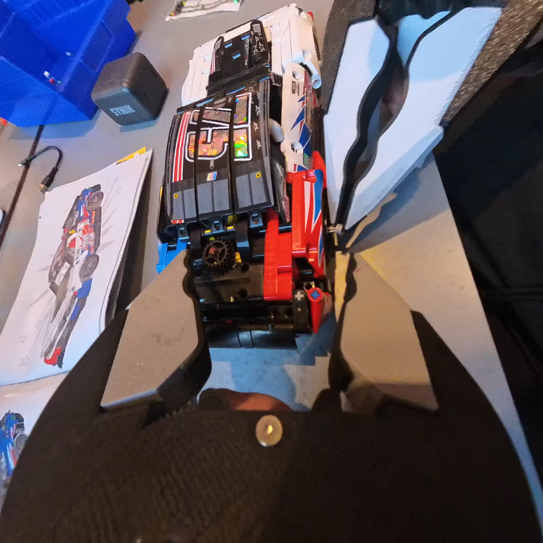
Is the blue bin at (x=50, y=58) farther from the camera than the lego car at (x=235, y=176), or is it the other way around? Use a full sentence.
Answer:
Depth comparison of the blue bin at (x=50, y=58) and the lego car at (x=235, y=176): the farther is the blue bin.
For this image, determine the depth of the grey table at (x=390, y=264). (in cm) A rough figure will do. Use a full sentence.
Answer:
The camera is separated from the grey table at (x=390, y=264) by 15 cm.
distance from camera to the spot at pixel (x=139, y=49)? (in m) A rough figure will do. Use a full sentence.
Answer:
The spot at pixel (x=139, y=49) has a depth from the camera of 0.38 m.
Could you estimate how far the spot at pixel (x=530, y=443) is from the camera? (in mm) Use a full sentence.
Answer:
From the lens, the spot at pixel (x=530, y=443) is about 179 mm away.
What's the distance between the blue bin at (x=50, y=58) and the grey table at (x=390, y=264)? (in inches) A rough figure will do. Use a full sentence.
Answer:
The estimated distance from the grey table at (x=390, y=264) to the blue bin at (x=50, y=58) is 32 in.
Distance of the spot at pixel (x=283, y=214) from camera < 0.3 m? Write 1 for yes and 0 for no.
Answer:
1
